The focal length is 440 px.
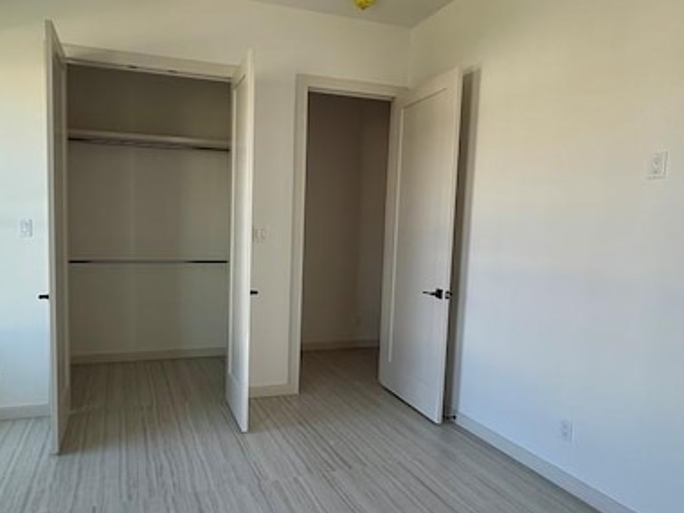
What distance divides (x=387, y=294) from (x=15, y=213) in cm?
279

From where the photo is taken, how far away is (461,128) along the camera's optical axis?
3225 millimetres

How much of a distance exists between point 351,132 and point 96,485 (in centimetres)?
401

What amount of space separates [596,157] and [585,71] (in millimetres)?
451

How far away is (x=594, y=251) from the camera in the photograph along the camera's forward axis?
2.41 metres

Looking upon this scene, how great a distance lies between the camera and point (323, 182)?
189 inches

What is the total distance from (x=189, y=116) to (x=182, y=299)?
70.6 inches

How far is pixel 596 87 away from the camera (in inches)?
95.4

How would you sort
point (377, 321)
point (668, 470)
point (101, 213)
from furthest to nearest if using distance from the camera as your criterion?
point (377, 321), point (101, 213), point (668, 470)

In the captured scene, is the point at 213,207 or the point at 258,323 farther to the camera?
the point at 213,207

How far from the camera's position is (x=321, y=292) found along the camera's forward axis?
15.9ft

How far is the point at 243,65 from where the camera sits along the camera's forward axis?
273 cm

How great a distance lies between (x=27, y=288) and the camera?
2.51 m

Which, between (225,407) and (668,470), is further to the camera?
(225,407)

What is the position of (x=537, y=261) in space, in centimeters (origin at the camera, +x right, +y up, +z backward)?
(103, -3, -269)

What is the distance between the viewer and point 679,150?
2112 millimetres

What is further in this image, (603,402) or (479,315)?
(479,315)

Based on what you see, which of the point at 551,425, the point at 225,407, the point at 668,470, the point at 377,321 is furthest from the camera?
the point at 377,321

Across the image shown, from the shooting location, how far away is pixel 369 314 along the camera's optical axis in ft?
16.6

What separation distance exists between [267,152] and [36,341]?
2058 mm

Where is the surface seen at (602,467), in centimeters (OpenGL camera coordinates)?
(120, -102, -237)

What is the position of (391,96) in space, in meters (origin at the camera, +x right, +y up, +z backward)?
(0.34, 1.27, -3.64)

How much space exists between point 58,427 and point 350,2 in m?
3.36
